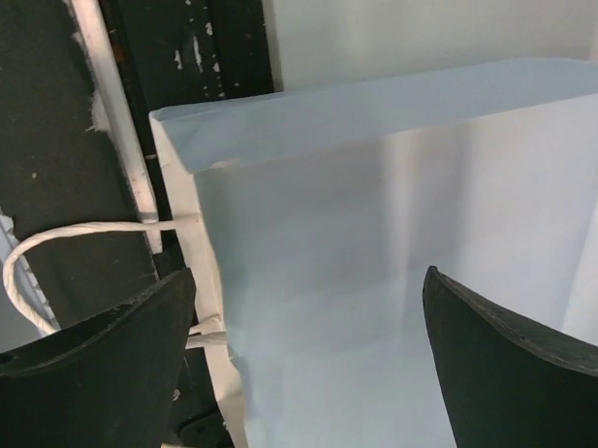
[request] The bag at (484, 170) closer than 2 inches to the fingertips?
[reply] no
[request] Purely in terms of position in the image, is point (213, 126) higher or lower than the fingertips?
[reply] higher
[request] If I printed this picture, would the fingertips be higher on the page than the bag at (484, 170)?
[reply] no
